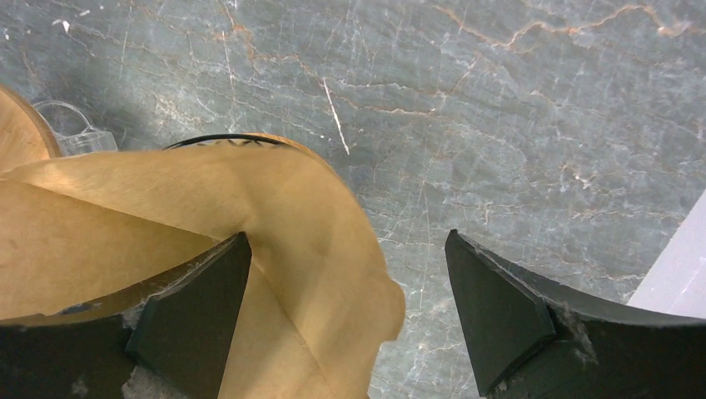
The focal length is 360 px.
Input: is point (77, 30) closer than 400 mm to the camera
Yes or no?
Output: yes
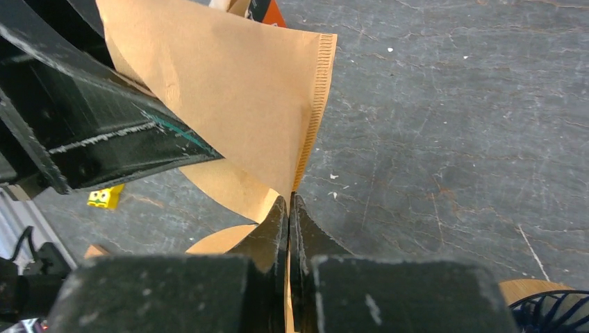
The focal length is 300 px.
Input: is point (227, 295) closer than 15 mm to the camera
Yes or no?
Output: no
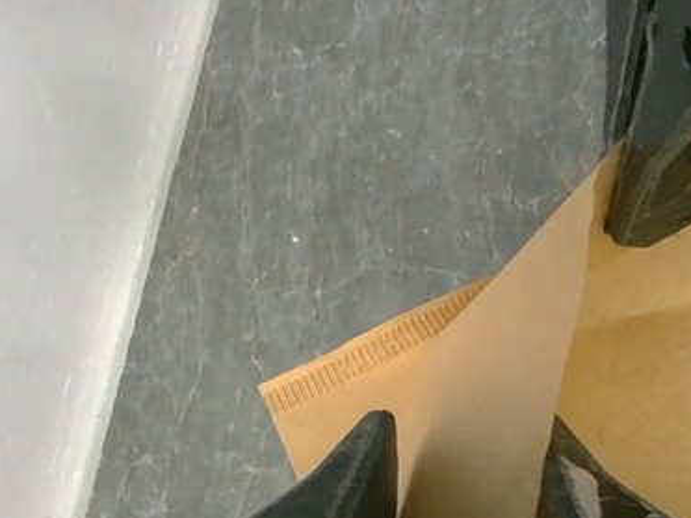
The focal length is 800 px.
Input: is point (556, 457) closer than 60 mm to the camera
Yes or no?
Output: no
